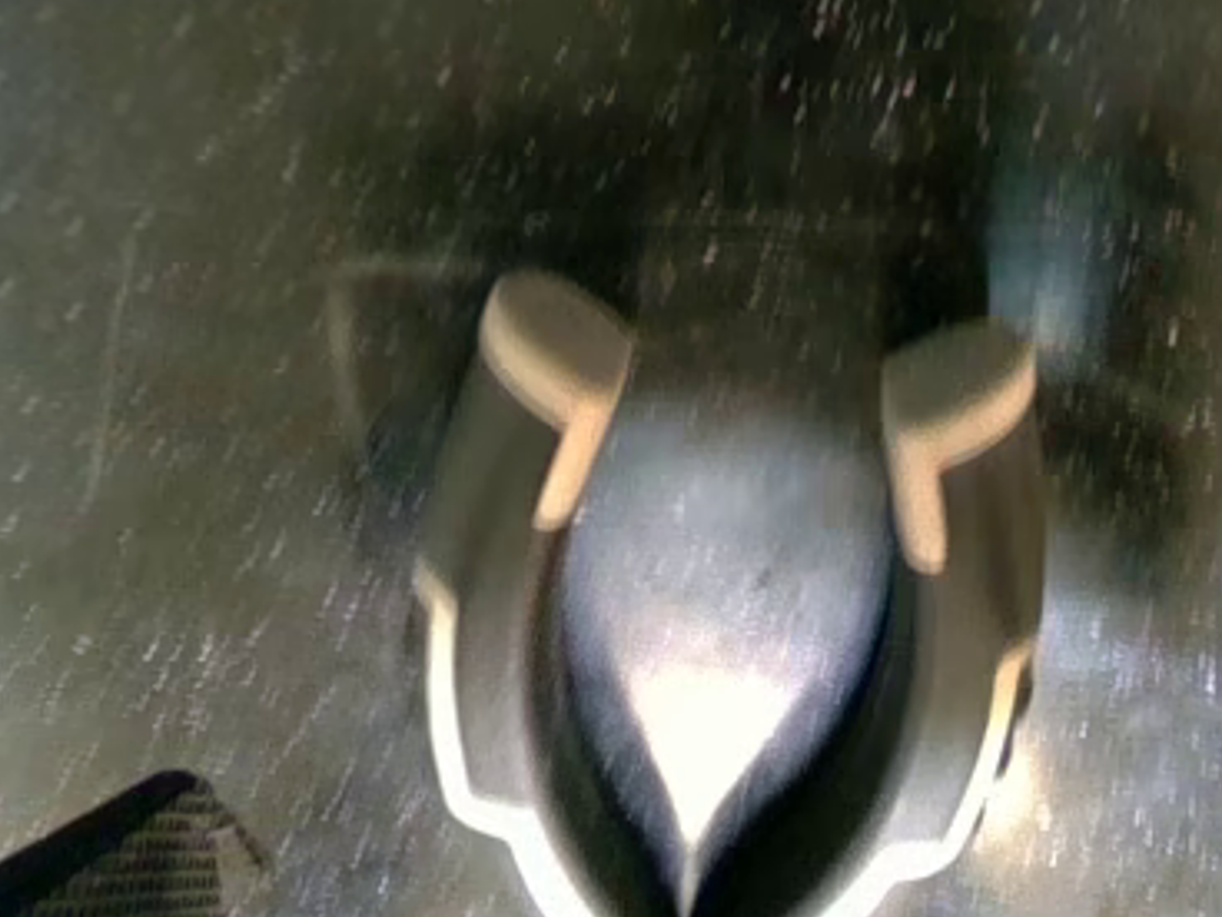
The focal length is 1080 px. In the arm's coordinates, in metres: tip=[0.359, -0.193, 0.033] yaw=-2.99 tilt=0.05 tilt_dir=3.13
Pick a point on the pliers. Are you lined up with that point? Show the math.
Pliers: pixel (473, 619)
Where the gripper would land: (720, 672)
Gap right in the image ≈ -0.023 m
Gap up in the image ≈ 0.015 m
Image right, in the arm's axes = (cos(yaw), sin(yaw)) = (cos(-2.99), sin(-2.99)) = (-0.989, -0.151)
Image up, in the arm's axes = (-sin(yaw), cos(yaw)) = (0.151, -0.989)
Move = gap right × image right + gap up × image up = -0.023 × (-0.989, -0.151) + 0.015 × (0.151, -0.989) = (0.025, -0.011) m
Goal = tip + move = (0.359, -0.193) + (0.025, -0.011) = (0.384, -0.204) m
Distance to move = √(0.025² + (-0.011)²) = 0.027 m
Lined up (within 0.02 m)? 0.027 ≥ 0.02, so no
